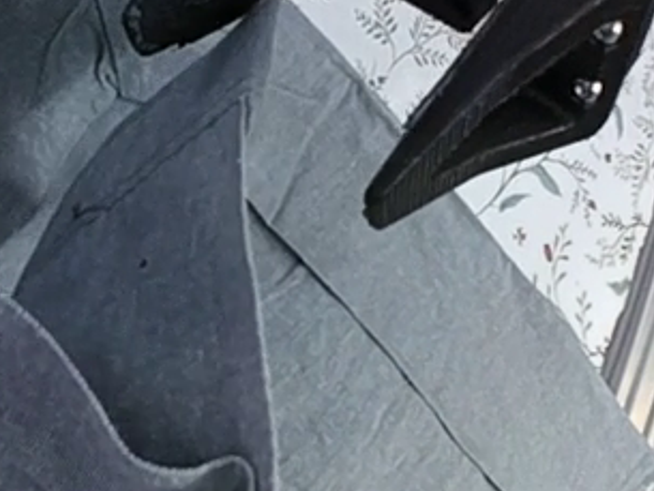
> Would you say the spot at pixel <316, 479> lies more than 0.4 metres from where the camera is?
No
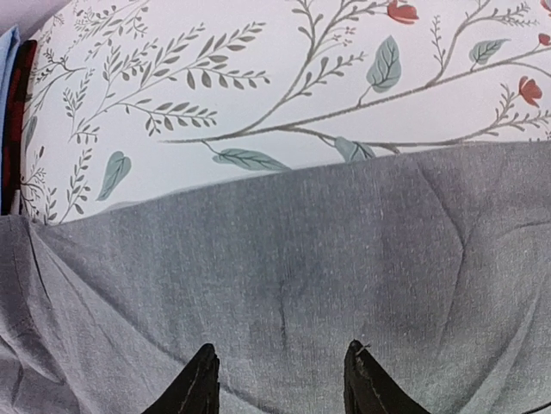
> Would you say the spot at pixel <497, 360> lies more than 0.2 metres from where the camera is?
No
